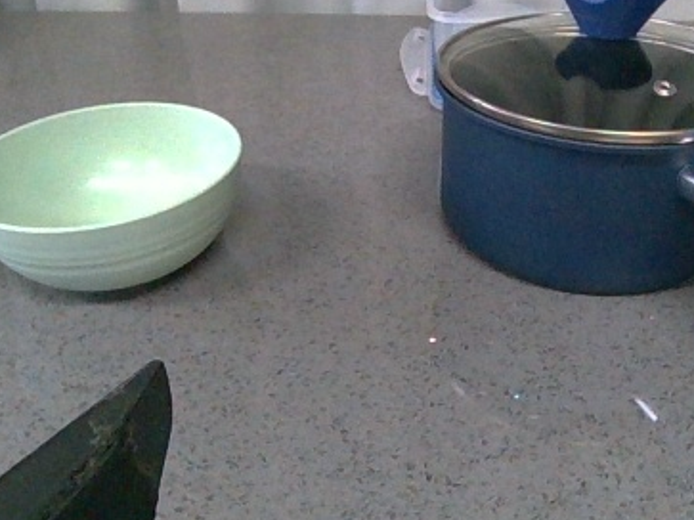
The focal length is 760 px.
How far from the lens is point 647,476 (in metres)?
0.27

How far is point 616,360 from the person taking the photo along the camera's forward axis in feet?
1.06

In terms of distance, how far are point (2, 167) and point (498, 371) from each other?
268 millimetres

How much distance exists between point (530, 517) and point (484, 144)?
0.16 metres

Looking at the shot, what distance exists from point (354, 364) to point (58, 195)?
0.659ft

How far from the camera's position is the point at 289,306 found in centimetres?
36.6

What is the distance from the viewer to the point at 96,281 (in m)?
0.35

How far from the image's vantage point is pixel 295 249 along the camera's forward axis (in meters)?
0.41

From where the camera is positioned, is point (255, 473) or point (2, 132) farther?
point (2, 132)

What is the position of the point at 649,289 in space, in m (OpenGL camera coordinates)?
(0.145, -0.014, -0.358)

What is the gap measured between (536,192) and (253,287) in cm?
14.4

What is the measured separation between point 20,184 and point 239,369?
168 millimetres

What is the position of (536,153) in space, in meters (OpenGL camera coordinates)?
(0.083, 0.047, -0.327)

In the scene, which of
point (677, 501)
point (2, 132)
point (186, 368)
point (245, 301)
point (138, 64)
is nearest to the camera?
point (677, 501)

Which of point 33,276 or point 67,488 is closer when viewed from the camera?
point 67,488

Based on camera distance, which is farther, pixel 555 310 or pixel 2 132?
pixel 2 132

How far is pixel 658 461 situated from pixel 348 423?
11.8 centimetres

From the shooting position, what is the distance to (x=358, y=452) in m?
0.29

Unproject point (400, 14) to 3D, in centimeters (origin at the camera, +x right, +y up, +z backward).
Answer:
(5.3, 24.5, -74.2)

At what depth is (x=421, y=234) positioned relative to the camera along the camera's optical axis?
1.353ft

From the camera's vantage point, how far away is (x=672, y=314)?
0.35 m

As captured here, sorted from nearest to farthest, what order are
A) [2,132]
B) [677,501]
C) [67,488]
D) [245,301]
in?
[67,488]
[677,501]
[245,301]
[2,132]

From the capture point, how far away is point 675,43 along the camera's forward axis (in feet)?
1.25
